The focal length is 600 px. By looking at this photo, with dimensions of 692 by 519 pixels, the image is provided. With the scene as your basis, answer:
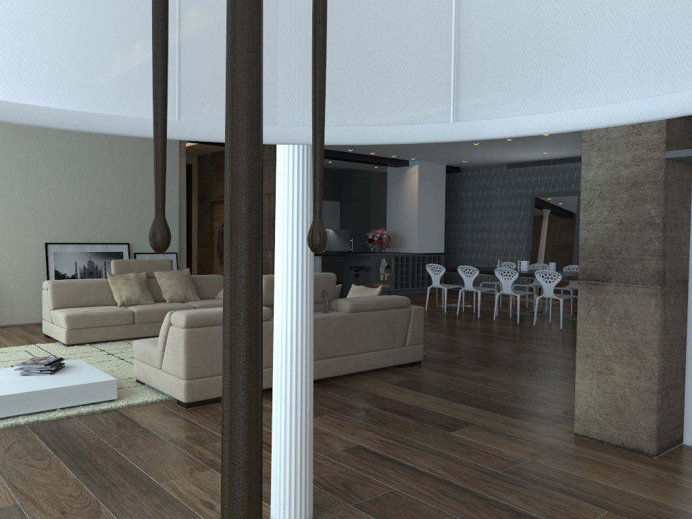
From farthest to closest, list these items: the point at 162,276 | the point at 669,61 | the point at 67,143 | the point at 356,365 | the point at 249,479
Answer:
the point at 67,143
the point at 162,276
the point at 356,365
the point at 669,61
the point at 249,479

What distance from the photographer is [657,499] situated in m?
2.94

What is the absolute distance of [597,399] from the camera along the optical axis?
3754mm

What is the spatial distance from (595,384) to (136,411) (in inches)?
123

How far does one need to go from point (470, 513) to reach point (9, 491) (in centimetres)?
223

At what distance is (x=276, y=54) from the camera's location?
598mm

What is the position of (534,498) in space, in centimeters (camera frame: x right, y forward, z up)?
(92, 294, -117)

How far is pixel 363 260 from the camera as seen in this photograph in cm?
1274

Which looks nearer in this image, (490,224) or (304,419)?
(304,419)

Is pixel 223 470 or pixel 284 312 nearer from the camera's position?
pixel 223 470

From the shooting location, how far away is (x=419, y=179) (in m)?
13.4

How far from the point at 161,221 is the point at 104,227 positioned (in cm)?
942

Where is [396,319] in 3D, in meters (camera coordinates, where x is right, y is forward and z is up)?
(0.48, 5.71, -0.58)

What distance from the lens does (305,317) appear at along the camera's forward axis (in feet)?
8.57

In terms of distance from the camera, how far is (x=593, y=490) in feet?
9.98

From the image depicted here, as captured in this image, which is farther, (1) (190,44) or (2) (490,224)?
(2) (490,224)

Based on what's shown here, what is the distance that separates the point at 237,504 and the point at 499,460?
3.47m

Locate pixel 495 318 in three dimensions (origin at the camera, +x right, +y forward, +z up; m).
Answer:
(2.39, 9.57, -0.94)

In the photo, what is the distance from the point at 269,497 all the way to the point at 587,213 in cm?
254

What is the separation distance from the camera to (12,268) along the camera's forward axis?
819 cm

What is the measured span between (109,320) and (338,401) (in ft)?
11.5

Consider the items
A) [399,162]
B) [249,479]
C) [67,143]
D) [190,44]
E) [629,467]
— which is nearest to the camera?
[249,479]

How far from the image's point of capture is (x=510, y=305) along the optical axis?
968cm
